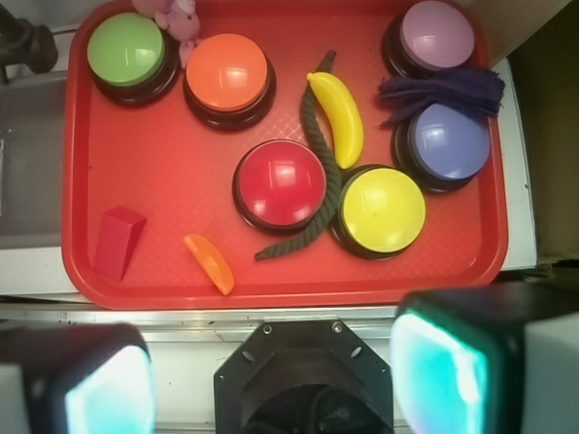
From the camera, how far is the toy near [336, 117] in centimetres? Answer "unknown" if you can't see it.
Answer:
about 28.8cm
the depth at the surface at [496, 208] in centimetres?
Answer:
about 29.8cm
